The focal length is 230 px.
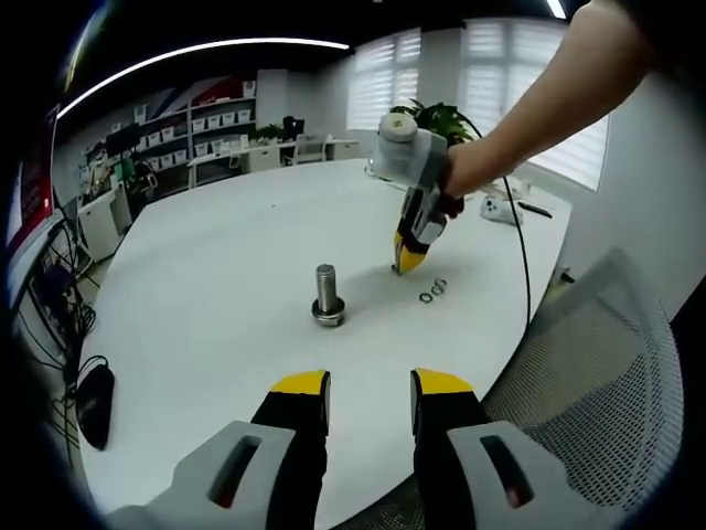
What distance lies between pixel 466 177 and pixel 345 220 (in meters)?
0.31

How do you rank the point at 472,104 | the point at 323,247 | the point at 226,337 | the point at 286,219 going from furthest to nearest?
the point at 472,104
the point at 286,219
the point at 323,247
the point at 226,337

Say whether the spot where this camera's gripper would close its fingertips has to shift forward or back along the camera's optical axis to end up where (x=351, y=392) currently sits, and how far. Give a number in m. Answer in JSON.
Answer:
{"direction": "forward", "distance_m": 0.063}

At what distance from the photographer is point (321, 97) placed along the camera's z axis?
4.12 metres

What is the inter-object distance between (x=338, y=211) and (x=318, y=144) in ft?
8.76

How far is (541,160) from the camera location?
1.71 metres

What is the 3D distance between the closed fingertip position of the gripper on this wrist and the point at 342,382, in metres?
0.09

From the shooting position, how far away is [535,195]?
1.04m

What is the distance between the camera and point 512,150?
19.2 centimetres

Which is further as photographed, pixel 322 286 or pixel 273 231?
pixel 273 231

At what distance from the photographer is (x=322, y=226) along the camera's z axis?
0.47 meters

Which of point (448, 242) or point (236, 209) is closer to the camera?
point (448, 242)

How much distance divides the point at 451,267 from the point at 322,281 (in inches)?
9.07

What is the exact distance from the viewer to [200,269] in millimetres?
319

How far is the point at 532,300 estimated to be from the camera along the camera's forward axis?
11.82 inches

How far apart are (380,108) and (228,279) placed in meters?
3.85

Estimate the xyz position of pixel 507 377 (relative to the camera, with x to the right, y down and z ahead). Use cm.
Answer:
(14.7, 11.2, 19.2)

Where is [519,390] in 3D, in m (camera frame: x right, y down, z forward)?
(0.148, 0.117, 0.168)

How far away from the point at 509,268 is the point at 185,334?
1.687ft

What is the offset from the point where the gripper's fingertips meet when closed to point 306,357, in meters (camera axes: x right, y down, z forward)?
(-0.057, 0.037, 0.090)

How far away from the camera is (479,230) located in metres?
0.51

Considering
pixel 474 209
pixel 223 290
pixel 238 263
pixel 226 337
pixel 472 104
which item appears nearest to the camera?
pixel 226 337

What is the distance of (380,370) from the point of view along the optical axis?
208mm

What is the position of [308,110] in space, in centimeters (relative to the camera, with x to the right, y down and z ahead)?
(-134.9, -367.6, 443.3)

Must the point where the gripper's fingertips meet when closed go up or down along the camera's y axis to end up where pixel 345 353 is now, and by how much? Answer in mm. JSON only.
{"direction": "down", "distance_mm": 34}

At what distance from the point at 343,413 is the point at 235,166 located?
4.77 meters

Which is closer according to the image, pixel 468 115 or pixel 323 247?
pixel 323 247
